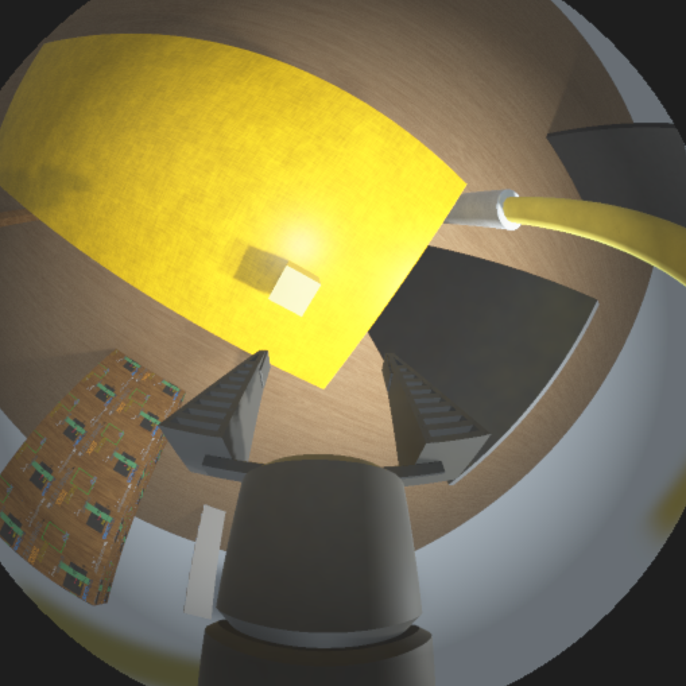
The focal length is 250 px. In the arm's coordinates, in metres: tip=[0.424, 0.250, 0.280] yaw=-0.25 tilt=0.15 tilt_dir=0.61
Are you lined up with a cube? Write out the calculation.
Cube: at (295, 289)
Where the gripper would land: (310, 268)
Offset right in the image: about -0.025 m
Offset up in the image: about -0.021 m
Image right, in the arm's axes = (cos(yaw), sin(yaw)) = (cos(-0.25), sin(-0.25)) = (0.969, -0.247)
Image up, in the arm's axes = (-sin(yaw), cos(yaw)) = (0.247, 0.969)
Move = offset right * image right + offset up * image up = -0.025 * (0.969, -0.247) + (-0.021) * (0.247, 0.969) = (-0.029, -0.014) m
Goal = tip + move = (0.424, 0.250) + (-0.029, -0.014) = (0.395, 0.236) m
Distance to move = sqrt((-0.029)^2 + (-0.014)^2) = 0.032 m
Lined up (within 0.02 m)? 0.032 >= 0.02, so no
